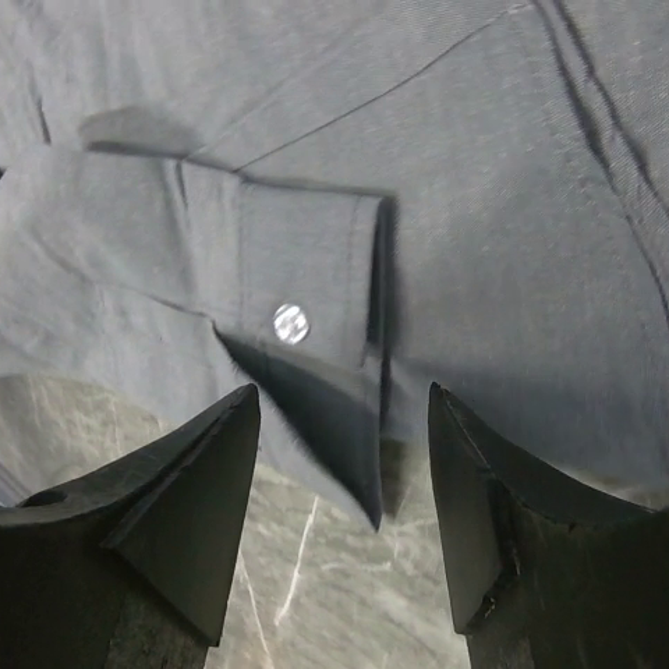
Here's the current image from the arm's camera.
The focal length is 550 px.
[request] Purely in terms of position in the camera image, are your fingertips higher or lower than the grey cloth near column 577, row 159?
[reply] Lower.
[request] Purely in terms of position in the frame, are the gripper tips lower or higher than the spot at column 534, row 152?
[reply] Lower.
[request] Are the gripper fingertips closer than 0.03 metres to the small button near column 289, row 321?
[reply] No.
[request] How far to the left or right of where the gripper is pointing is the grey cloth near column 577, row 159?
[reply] Right by 0.050 metres.
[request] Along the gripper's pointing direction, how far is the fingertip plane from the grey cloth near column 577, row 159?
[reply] 0.018 metres.
